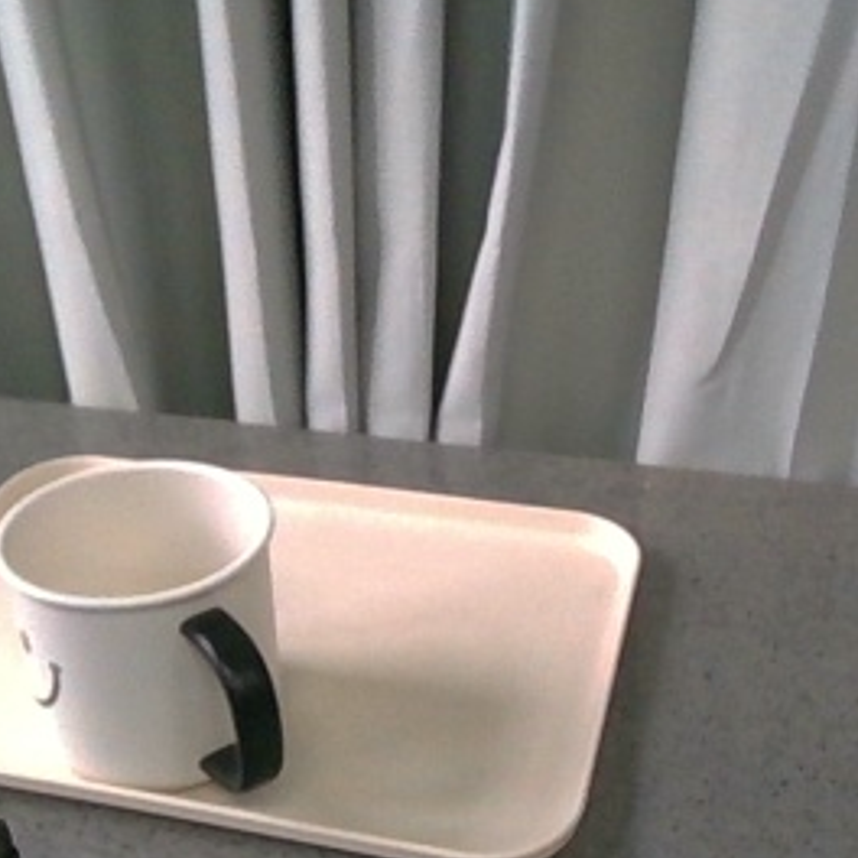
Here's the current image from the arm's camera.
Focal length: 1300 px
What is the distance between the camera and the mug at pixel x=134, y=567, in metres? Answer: 0.492m.
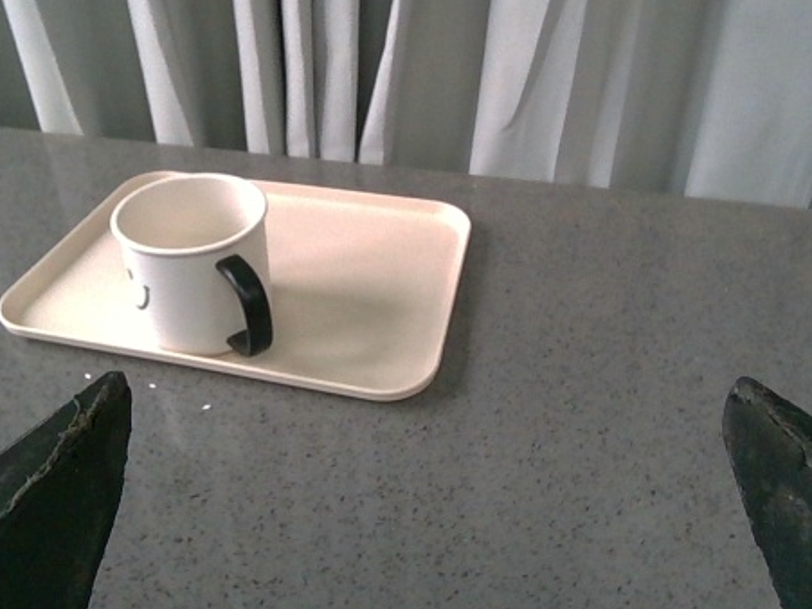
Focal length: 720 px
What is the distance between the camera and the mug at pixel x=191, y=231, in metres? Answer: 0.493m.
